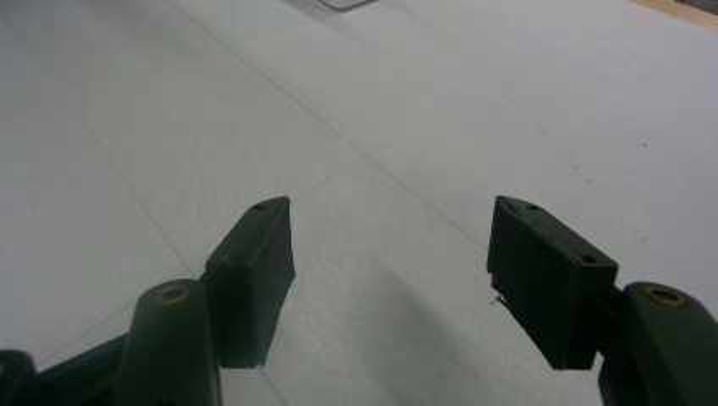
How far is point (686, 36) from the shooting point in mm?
276

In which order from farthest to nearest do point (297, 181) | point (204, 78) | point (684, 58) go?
point (684, 58), point (204, 78), point (297, 181)

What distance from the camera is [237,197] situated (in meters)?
0.162

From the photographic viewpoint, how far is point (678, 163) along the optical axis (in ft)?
0.627

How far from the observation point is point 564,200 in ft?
0.562

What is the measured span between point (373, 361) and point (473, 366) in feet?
0.112

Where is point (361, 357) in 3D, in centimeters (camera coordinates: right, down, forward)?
(0.1, 5.3, 12.4)

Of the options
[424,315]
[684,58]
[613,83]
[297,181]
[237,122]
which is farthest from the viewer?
[684,58]

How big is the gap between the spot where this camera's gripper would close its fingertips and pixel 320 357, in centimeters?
5.2

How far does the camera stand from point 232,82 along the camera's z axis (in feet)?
0.693

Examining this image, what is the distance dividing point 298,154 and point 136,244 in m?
0.079

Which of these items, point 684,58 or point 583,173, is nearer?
point 583,173

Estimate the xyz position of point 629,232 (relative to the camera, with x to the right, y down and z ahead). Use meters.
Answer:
(0.120, 0.013, 0.162)

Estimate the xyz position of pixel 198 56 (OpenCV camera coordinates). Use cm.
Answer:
(-9.8, -9.0, 22.6)

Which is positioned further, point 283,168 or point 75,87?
point 75,87

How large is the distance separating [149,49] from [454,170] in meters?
0.199

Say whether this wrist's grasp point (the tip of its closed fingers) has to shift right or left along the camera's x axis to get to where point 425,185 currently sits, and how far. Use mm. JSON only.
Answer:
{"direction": "right", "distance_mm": 23}

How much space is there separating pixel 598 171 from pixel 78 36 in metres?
0.318

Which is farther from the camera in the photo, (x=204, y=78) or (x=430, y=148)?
(x=204, y=78)

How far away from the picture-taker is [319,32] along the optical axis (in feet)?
0.821

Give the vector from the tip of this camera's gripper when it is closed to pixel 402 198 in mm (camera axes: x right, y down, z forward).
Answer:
(11, -8, 54)

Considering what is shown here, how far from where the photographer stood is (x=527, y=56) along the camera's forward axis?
24.7cm

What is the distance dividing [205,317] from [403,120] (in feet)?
0.522

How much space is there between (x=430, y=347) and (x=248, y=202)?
0.095m

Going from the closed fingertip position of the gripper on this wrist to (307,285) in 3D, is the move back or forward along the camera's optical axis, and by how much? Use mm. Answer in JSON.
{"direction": "forward", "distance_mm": 26}

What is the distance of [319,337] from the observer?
0.127 meters

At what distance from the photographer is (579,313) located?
0.205 ft
